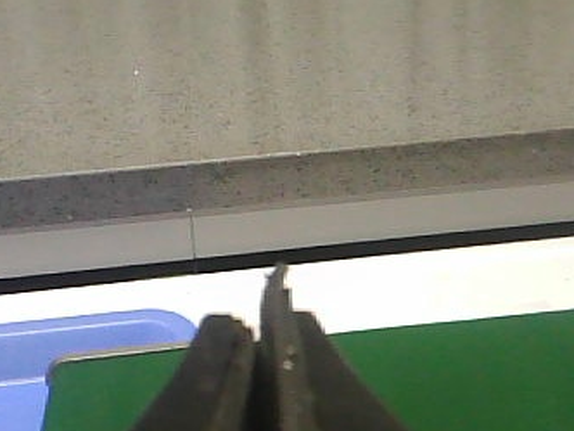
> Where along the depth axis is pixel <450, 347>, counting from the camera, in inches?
17.6 in
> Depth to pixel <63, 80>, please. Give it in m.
0.744 m
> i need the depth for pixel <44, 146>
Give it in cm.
62.4 cm
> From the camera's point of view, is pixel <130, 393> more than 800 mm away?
Nope
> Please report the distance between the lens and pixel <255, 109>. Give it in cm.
67.7 cm
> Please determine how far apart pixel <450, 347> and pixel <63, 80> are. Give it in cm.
45.1 cm
